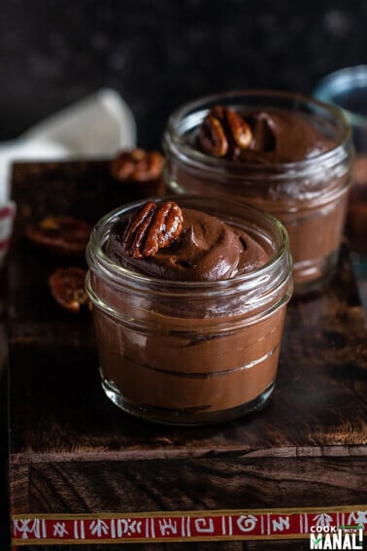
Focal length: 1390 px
Question: Along the viewing direction, how far away is the swirl of pudding seen at (193, 251) in metres? Round it.
Answer: 0.46 m

Question: I need the actual distance from the scattered pecan seen at (60, 234) to the jar rim seen at (174, 284), not the on-screen one. In metres, please. Round it.
Answer: 0.13 m

Question: From the camera, how far is the scattered pecan seen at (60, 234) in metres? Round it.
Answer: 0.56 m

Question: Of the jar rim seen at (174, 284) and the clear glass bowl seen at (276, 182), is the latter farther from the camera? Reply YES or NO.
Answer: YES

Question: What's the depth of the chocolate dessert in jar seen at (189, 308) in this frame in metres? Round it.
Answer: 0.45 m

Question: Camera-to-surface at (249, 331) range in metres? Round it.
Answer: 0.46 m

Question: Give me the direct distance from the swirl of pudding seen at (193, 251) to the chocolate dessert in jar seen at (189, 308). In metres, please. Round it.
Answer: 0.02 m

Question: The surface at (163, 327) is how far from the camera in metres? Round it.
Answer: 0.45 m

